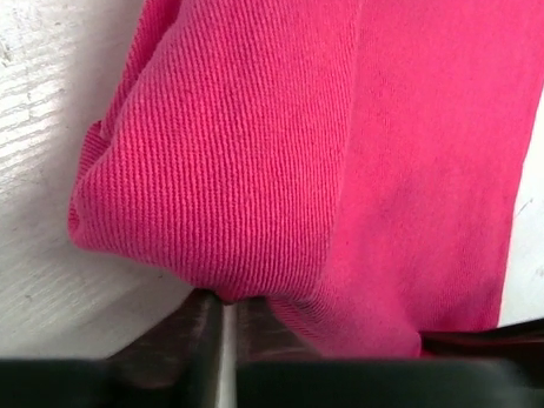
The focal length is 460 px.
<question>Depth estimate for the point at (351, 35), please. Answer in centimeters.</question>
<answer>approximately 14.1 centimeters</answer>
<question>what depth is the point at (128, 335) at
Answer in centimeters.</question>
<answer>approximately 9.0 centimeters</answer>
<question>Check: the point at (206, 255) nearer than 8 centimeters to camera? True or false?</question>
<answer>false</answer>
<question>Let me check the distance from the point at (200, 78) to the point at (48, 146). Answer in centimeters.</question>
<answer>approximately 5.6 centimeters</answer>
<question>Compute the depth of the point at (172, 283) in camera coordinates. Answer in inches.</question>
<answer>approximately 6.4 inches</answer>
